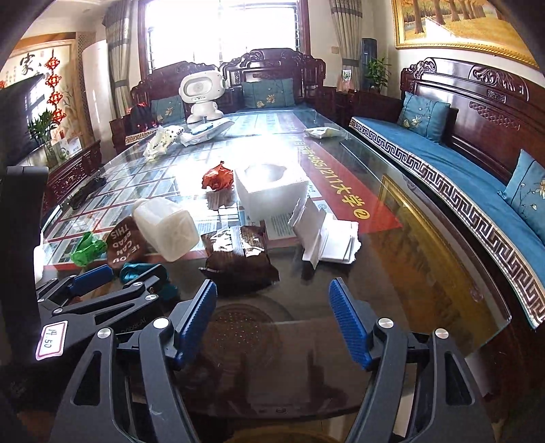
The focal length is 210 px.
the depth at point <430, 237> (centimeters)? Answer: 23.4
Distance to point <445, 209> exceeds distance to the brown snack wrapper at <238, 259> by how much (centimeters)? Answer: 40.0
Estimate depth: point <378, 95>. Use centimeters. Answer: 127.0
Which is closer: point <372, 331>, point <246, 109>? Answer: point <372, 331>
